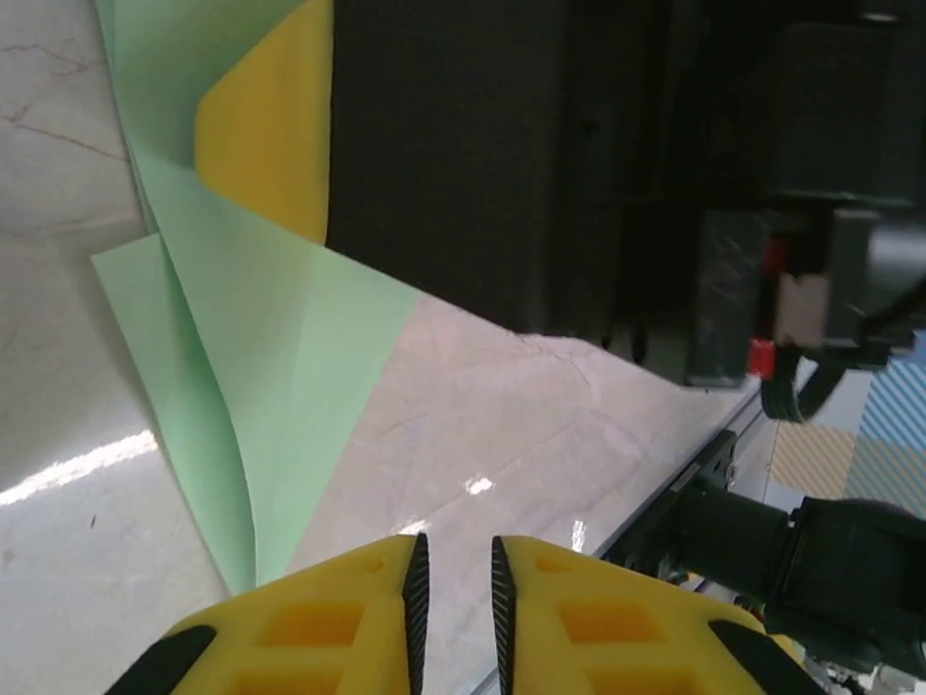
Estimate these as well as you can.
How far must you still advance to be level with the paper at (136,271)? A rough figure will do. Use a full sentence.
Along where the gripper points, the separation between its tips and the paper at (136,271) is 35 millimetres.

Should the gripper go up or down in the onboard camera view so it's aimed squarely at the paper at (136,271)? Use a full sentence.
To point straight at the paper at (136,271), the robot's hand shifts in its camera picture up.

distance left right from fingers to the paper at (136,271)? A rough figure will do. Use a full sentence.
To be in line with the paper at (136,271), the fingertips should slide 61 millimetres left.

